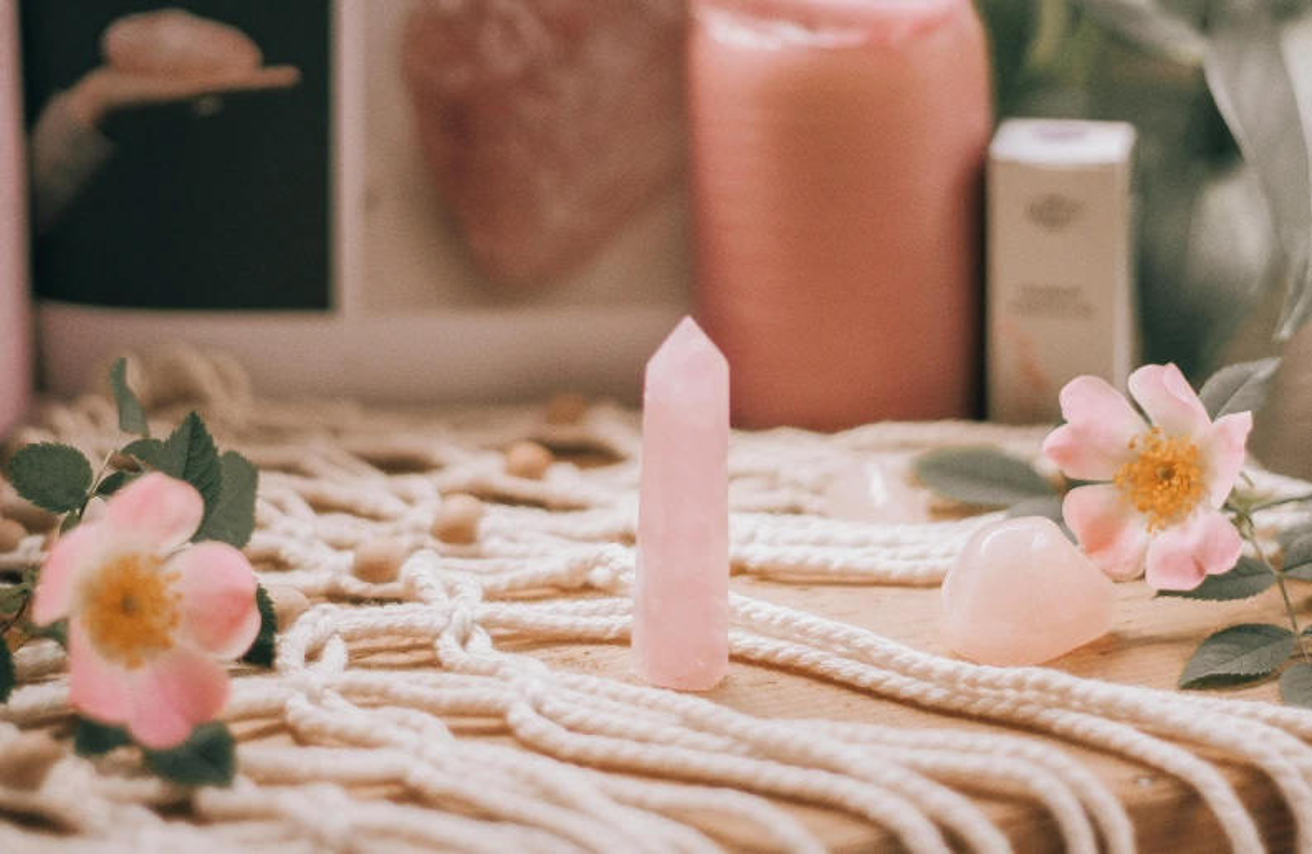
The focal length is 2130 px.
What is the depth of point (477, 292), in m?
0.68
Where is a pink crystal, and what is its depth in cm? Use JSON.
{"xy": [684, 517], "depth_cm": 45.3}
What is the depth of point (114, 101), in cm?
64.8
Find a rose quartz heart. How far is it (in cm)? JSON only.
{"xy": [1023, 596], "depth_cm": 46.8}
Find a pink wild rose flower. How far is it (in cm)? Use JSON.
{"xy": [149, 613], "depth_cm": 41.2}
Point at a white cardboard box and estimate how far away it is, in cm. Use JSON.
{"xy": [1058, 262], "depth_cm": 63.7}
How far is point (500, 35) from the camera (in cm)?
65.3
